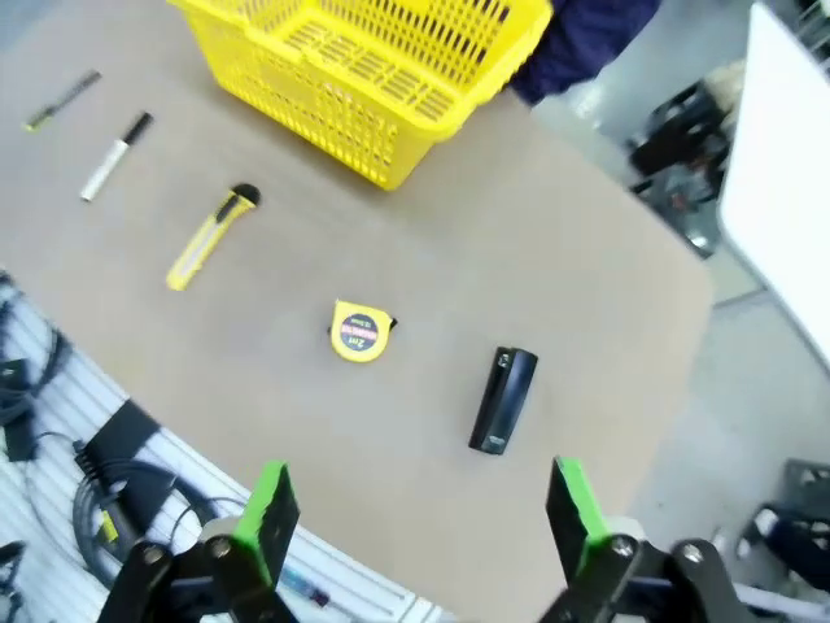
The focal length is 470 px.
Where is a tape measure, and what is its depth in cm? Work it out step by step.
Position in the image: (359, 331)
Endpoints: (331, 327), (388, 340)
Size in pixels = sqrt((388 - 331)^2 + (340 - 327)^2) = 58 px
Real size: about 6.0 cm
Depth = focal length * real size / size in pixels = 470 * 6.0 / 58 = 48.6 cm
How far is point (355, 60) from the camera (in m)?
0.549
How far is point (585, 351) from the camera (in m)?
0.509
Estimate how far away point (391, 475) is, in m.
0.474
